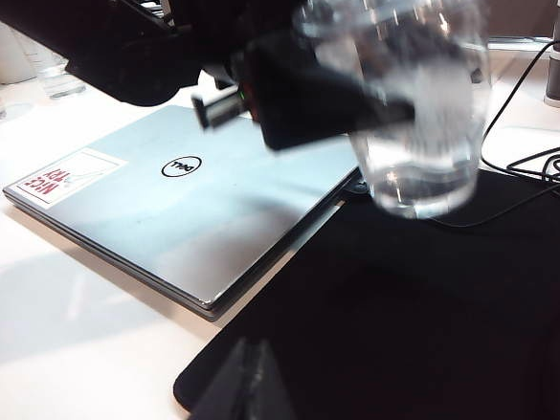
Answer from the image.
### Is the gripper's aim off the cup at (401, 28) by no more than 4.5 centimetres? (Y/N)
N

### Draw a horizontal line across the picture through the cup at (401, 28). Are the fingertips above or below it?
In the picture, the fingertips are below the cup at (401, 28).

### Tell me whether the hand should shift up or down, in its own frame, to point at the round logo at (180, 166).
Move down.

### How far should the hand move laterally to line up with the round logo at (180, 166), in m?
0.112 metres to the left, roughly.

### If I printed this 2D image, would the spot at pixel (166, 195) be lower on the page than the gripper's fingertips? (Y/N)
N.

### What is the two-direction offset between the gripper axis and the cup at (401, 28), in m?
Shift 0.052 metres to the right and 0.042 metres up.

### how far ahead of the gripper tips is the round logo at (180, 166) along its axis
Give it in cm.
31.5 centimetres or so.

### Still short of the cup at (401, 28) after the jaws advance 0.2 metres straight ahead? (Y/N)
N

